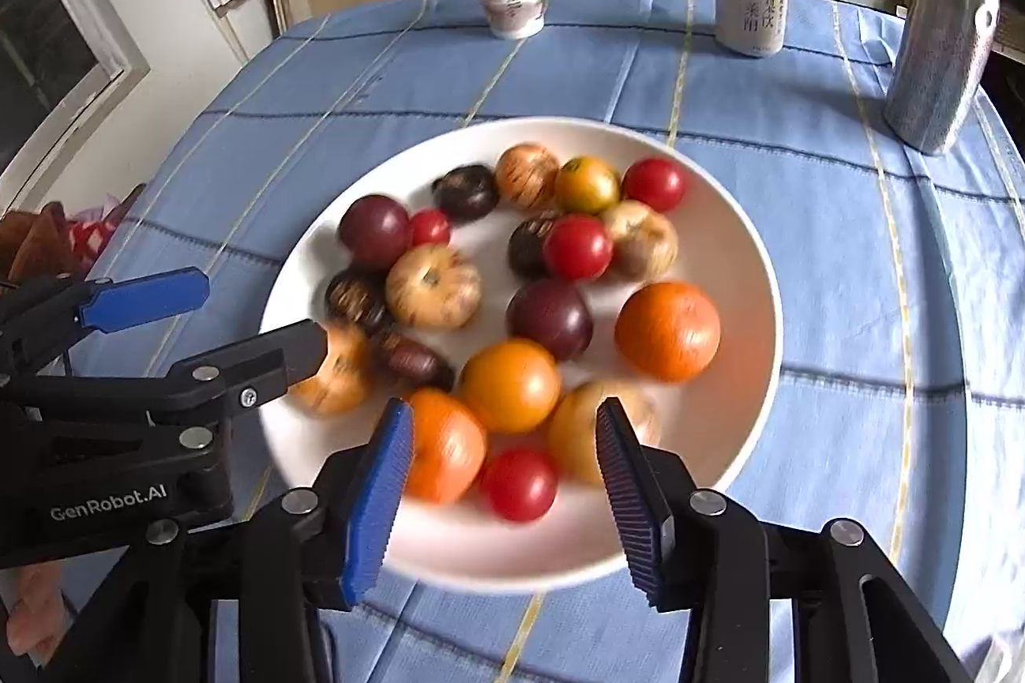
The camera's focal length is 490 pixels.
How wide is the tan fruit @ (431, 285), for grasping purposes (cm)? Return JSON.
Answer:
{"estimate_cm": 4.7}
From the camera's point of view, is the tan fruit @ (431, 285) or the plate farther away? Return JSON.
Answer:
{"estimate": "tan fruit"}
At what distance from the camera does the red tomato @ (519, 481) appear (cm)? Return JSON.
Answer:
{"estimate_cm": 17.4}
